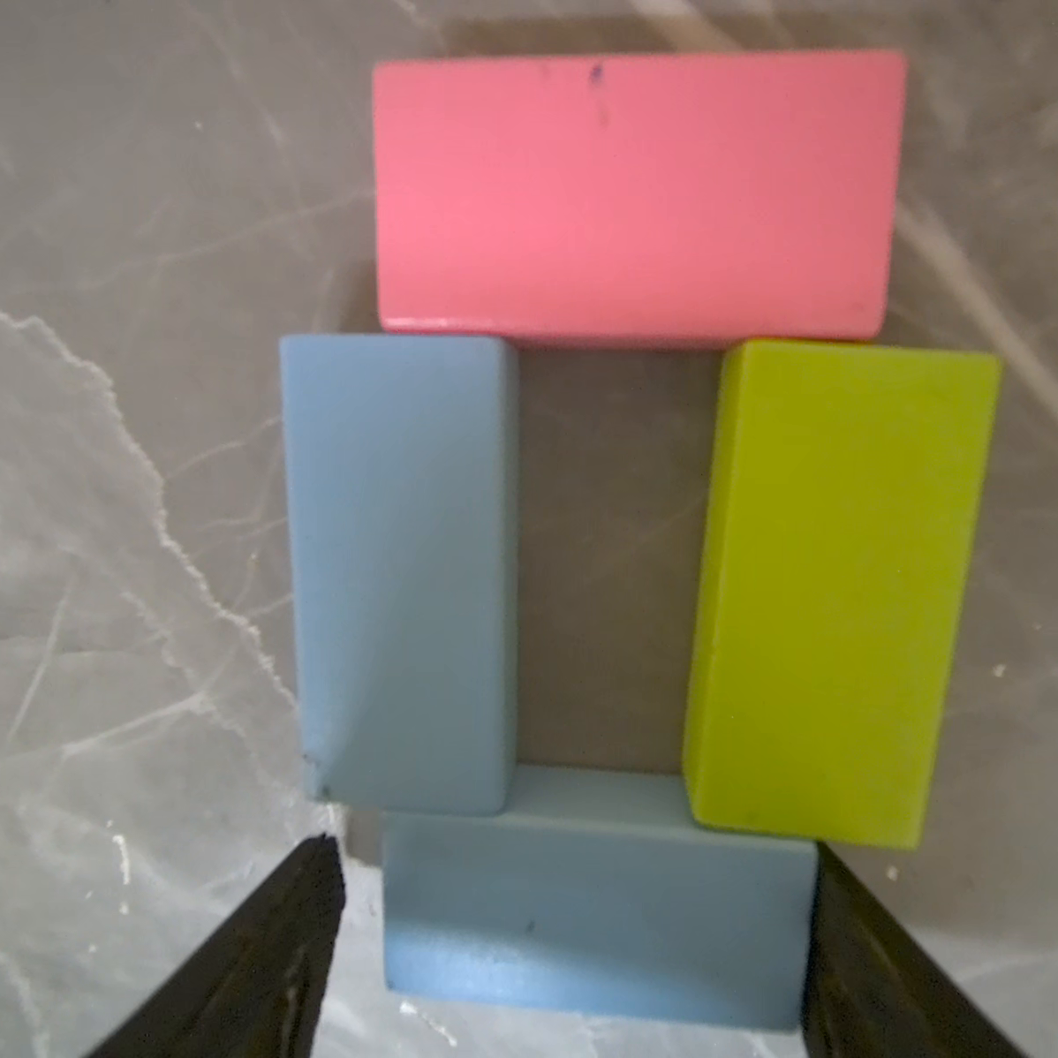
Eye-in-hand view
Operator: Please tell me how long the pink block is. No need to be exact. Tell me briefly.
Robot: 2in.
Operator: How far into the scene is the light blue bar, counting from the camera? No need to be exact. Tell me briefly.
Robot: Somewhere near 3in.
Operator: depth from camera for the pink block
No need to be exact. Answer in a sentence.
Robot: It's roughly 3in from the lens.
